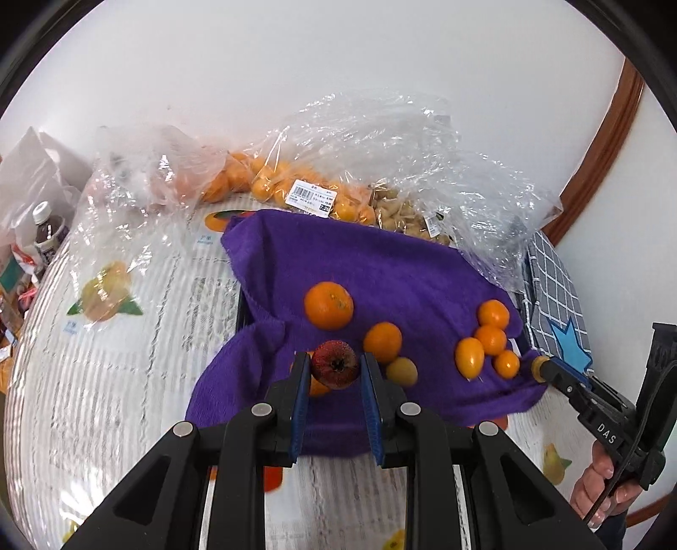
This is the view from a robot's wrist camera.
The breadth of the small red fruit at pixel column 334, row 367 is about 2.1 centimeters.
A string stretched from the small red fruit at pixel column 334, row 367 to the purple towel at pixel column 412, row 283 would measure 21.0 centimeters.
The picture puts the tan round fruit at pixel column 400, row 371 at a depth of 19.7 centimeters.
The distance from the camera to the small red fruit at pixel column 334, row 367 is 11.2 centimeters.
